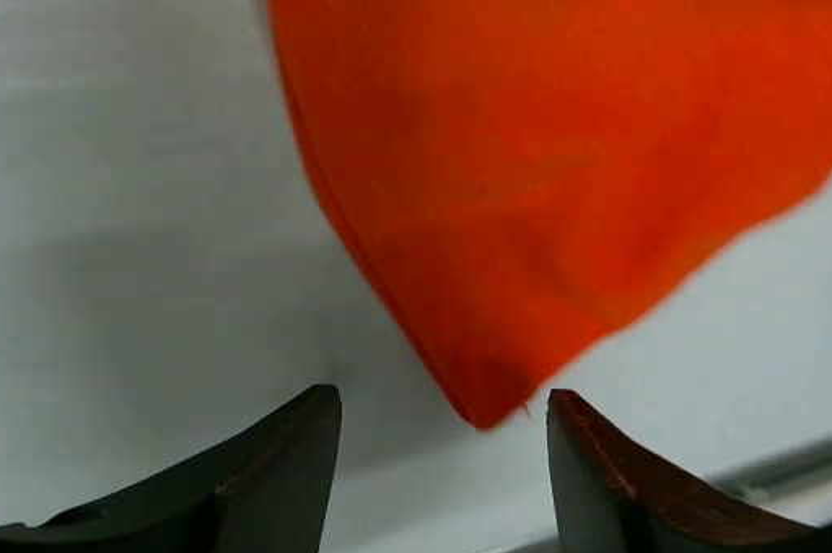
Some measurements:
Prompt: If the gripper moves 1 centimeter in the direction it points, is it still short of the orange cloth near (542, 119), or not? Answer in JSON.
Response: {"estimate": true}

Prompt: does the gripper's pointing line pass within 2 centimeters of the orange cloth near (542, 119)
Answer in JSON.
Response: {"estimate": false}

